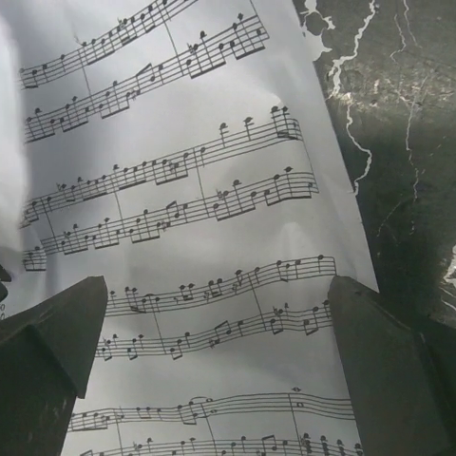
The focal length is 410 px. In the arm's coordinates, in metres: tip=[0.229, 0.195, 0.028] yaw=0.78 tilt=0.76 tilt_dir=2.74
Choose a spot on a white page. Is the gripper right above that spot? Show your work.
White page: at (226, 256)
Spot straight below the gripper: (231, 272)
Error right in the image ~ -0.002 m
Error up in the image ~ 0.006 m
Image right, in the arm's axes = (cos(yaw), sin(yaw)) = (cos(0.78), sin(0.78)) = (0.711, 0.703)
Image up, in the arm's axes = (-sin(yaw), cos(yaw)) = (-0.703, 0.711)
Move = error right * image right + error up * image up = -0.002 * (0.711, 0.703) + 0.006 * (-0.703, 0.711) = (-0.006, 0.003) m
Target = tip + move = (0.229, 0.195) + (-0.006, 0.003) = (0.223, 0.198) m
Distance to move = sqrt((-0.006)**2 + 0.003**2) = 0.007 m
Lined up (within 0.02 m)? 0.007 < 0.02, so yes
